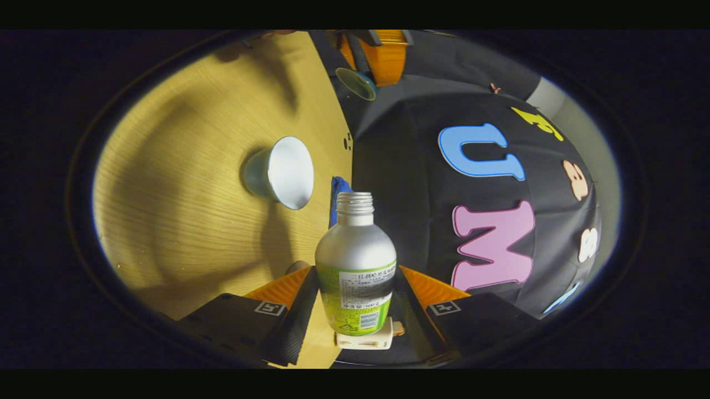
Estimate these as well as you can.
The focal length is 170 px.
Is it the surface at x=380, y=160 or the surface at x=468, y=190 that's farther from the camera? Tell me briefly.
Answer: The surface at x=380, y=160, I'd say.
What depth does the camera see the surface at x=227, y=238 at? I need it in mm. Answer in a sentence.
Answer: It's about 110 mm away.
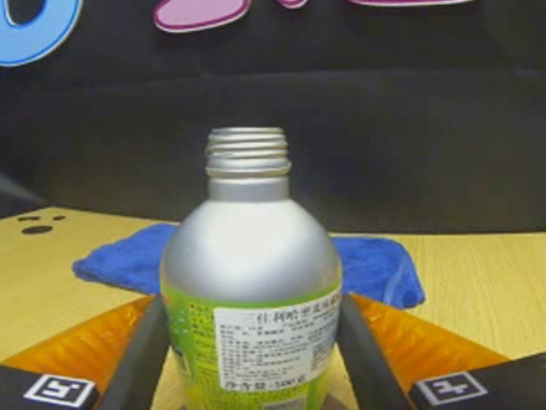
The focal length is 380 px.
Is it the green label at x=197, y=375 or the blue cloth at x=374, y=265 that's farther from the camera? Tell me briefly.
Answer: The blue cloth, I'd say.
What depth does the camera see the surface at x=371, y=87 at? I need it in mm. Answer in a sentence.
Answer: It's about 358 mm away.
